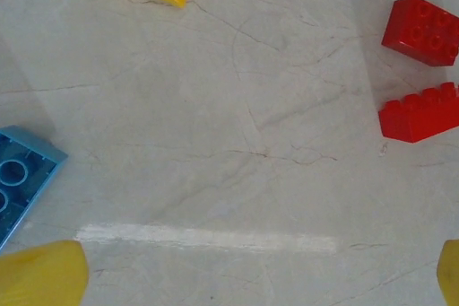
(1) If a plate must go to the right of both the small red lego seen at (422,30) and the blue lego seen at (18,164) in the image, which one must it go beside, the blue lego seen at (18,164) or the small red lego seen at (422,30)?
Solution: the small red lego
(2) If a hook dragged the blue lego seen at (18,164) horizontally until it reached the nearer side edge of the picture, would it move left or right?
Solution: left
